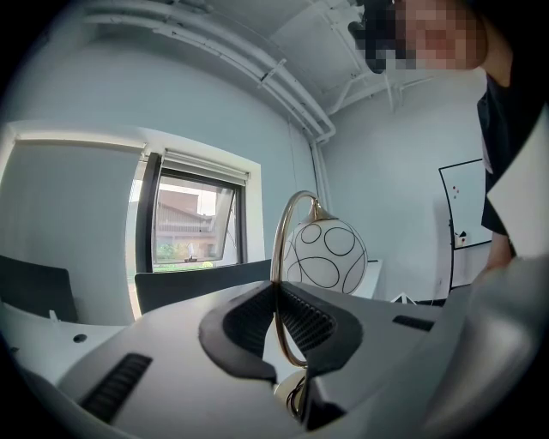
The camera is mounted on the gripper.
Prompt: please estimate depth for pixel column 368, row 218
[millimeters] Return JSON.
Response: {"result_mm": 1554}

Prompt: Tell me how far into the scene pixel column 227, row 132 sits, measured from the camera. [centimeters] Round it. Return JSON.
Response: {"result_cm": 84}

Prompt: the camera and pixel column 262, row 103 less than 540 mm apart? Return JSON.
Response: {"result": false}

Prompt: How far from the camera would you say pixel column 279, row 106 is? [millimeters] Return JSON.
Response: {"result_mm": 1370}

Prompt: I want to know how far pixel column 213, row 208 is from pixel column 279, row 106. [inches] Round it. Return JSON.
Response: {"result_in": 60}

